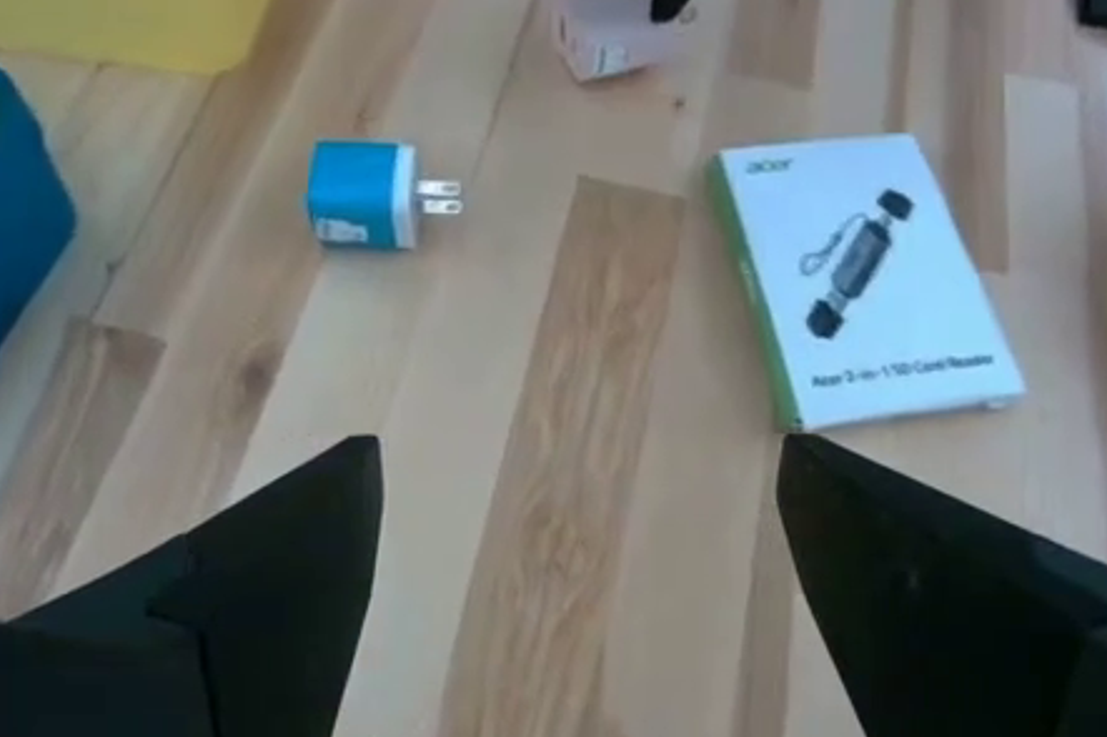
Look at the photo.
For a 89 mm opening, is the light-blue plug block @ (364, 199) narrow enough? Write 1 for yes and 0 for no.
1
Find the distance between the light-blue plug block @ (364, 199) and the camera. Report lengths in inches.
11.6 in.
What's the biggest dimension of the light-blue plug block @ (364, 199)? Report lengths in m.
0.058 m.
